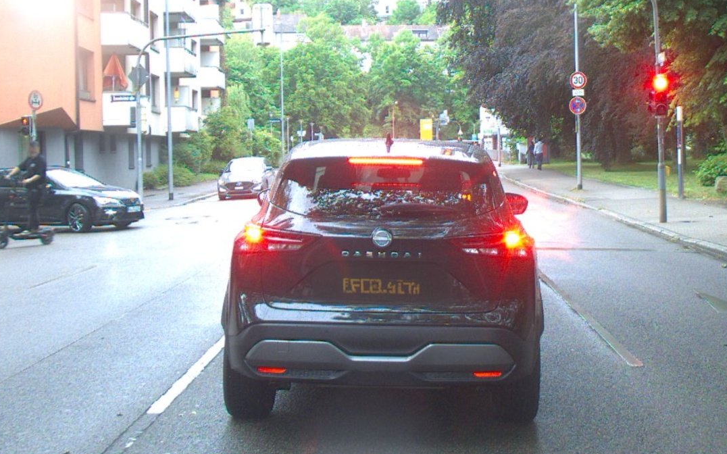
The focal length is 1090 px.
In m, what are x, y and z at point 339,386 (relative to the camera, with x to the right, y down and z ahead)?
(-0.12, 0.79, 5.77)

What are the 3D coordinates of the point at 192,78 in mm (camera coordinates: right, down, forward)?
(-8981, -7481, 57768)

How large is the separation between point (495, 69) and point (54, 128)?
29646 mm

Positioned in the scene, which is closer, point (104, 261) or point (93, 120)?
point (104, 261)

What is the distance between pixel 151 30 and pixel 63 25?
32.1 feet

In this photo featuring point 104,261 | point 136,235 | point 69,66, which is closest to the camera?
point 104,261

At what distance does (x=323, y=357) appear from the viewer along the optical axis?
18.8 feet

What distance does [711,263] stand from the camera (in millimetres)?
15833

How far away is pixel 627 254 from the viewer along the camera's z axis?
56.3 feet

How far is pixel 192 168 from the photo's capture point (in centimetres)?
5417

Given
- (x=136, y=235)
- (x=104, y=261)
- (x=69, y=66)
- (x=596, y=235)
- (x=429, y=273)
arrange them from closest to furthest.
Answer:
1. (x=429, y=273)
2. (x=104, y=261)
3. (x=596, y=235)
4. (x=136, y=235)
5. (x=69, y=66)

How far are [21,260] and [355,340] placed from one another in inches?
538

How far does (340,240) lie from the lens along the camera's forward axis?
5.72 m

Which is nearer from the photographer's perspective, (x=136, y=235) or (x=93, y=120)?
(x=136, y=235)

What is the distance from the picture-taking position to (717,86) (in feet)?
112

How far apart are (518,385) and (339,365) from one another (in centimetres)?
95

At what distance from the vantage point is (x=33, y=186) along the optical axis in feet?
69.0

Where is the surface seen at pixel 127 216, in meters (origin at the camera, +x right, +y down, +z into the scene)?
(-5.31, -0.23, 25.04)

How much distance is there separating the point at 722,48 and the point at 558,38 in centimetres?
1118

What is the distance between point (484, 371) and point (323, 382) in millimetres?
831

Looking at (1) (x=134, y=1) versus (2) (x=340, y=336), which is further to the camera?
(1) (x=134, y=1)

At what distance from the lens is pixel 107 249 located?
1935cm

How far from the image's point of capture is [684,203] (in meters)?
29.0
